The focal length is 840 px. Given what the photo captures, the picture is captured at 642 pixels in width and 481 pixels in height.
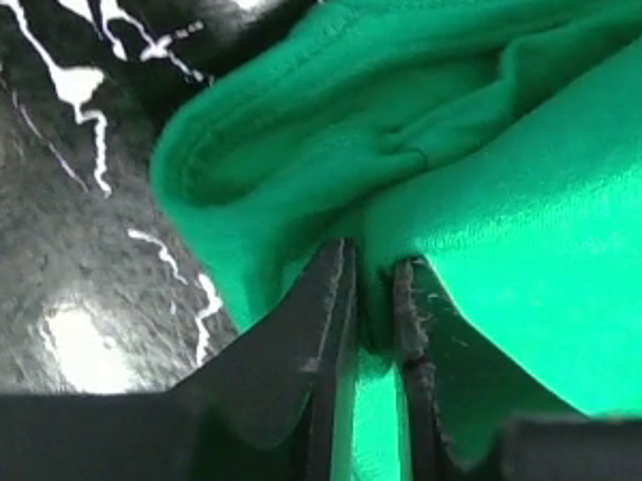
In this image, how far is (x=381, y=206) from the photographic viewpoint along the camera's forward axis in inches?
5.98

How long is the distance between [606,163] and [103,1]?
0.094 m

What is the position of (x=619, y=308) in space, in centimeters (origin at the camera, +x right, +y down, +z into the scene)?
(7.4, 1.7, 20.3)

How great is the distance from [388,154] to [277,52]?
0.027 m

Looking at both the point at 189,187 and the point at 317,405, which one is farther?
the point at 189,187

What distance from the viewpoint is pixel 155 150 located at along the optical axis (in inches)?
5.98

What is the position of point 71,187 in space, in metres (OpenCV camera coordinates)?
(-0.046, -0.010, 0.159)

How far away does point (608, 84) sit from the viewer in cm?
15.6

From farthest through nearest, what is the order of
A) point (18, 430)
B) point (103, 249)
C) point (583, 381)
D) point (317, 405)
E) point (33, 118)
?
point (583, 381), point (103, 249), point (33, 118), point (317, 405), point (18, 430)

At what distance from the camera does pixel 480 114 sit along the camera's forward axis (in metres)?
0.157

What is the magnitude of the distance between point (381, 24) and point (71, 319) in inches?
3.48

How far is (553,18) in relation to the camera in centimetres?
16.2

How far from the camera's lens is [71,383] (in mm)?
190

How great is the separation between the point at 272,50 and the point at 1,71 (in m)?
0.046

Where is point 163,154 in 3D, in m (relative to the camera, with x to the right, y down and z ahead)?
(-0.028, -0.016, 0.151)

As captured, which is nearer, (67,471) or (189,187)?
(67,471)

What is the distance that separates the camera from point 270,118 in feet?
0.504

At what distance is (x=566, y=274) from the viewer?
180 millimetres

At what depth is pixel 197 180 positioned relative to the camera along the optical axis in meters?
0.153

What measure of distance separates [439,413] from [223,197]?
80mm

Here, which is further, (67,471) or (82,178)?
(82,178)

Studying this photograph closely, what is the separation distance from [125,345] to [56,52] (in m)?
0.072

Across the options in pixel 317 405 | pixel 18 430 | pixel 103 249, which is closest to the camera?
pixel 18 430
